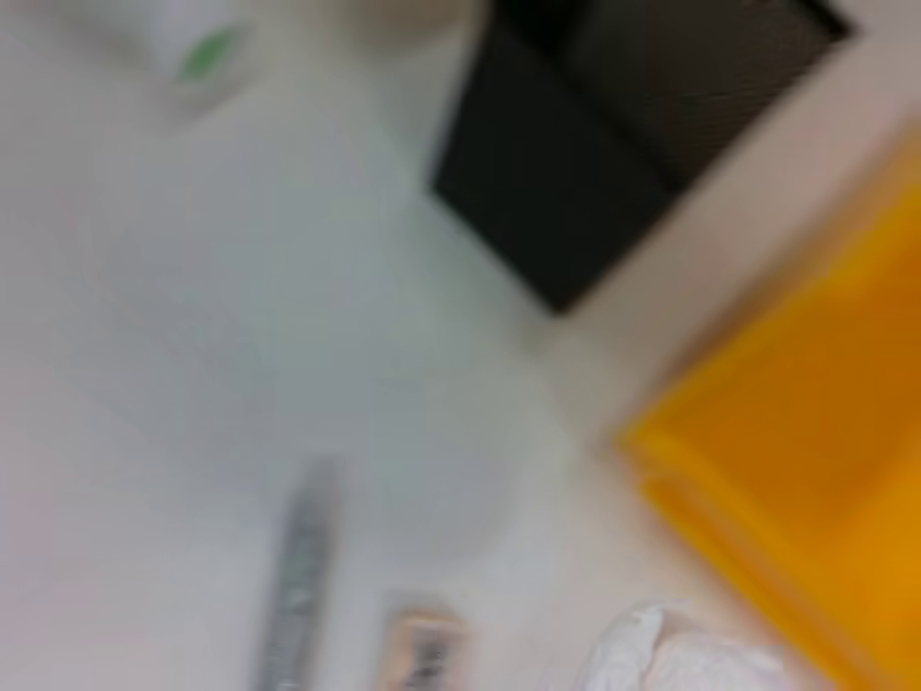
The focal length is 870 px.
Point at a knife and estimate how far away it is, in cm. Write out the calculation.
Position in the image: (295, 577)
Edge pixels: (276, 571), (327, 580)
Size in pixels = √((327 − 276)² + (580 − 571)²) = 52 px
Real size ≈ 1.6 cm
Distance = focal length × real size ÷ size in pixels = 870 × 1.6 ÷ 52 = 26.8 cm
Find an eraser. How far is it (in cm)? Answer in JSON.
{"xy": [425, 649], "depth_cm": 28.0}
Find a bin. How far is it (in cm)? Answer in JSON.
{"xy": [806, 477], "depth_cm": 31.9}
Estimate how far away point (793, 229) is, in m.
0.348
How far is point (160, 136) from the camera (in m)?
0.309
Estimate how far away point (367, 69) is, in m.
0.330
